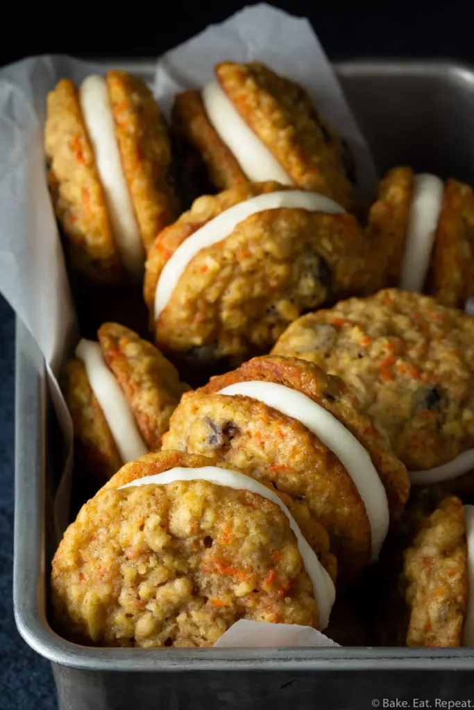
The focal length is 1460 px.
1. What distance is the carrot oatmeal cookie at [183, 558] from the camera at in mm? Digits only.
370
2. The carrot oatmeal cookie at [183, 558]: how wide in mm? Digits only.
66
